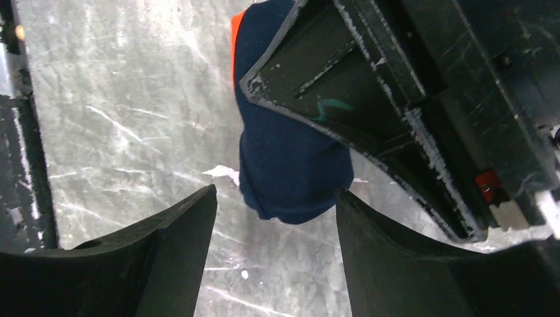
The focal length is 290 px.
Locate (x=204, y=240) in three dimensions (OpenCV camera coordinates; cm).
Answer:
(-3.6, 3.8, 12.9)

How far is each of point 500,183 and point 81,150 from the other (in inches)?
8.73

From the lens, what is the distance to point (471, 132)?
0.257 ft

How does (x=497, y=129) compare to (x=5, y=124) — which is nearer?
(x=497, y=129)

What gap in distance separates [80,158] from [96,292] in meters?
0.164

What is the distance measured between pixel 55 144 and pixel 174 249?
0.148m

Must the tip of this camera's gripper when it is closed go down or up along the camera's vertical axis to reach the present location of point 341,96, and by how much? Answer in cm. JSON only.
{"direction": "up", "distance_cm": 4.3}

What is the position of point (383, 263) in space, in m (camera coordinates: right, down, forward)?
(0.026, 0.028, 0.075)

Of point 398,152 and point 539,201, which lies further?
point 398,152

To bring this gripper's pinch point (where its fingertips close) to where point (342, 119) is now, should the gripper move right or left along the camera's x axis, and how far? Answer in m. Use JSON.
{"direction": "right", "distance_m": 0.030}

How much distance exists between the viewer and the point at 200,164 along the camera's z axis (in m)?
0.194

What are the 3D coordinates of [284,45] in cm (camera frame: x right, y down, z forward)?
(0.0, -4.8, 12.3)

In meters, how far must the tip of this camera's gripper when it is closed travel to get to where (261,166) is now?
0.017

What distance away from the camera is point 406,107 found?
0.088m

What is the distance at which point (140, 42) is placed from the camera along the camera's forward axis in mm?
168

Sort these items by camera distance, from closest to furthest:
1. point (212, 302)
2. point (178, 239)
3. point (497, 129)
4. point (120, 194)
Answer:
1. point (497, 129)
2. point (178, 239)
3. point (120, 194)
4. point (212, 302)

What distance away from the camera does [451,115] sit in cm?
8.8

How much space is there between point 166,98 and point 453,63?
0.159 m

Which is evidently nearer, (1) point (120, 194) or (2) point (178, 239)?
(2) point (178, 239)

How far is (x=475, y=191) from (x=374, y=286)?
45 mm

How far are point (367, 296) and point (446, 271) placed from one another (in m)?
0.051

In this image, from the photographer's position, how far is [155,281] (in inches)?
3.18

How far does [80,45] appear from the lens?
166 mm

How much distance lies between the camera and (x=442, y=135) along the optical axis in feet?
0.298

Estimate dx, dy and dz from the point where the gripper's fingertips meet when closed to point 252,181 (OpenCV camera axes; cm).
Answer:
(-1.2, -0.5, 1.1)

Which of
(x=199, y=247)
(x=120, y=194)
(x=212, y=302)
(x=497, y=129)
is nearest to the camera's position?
(x=497, y=129)

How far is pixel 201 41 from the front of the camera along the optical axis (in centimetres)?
17.0
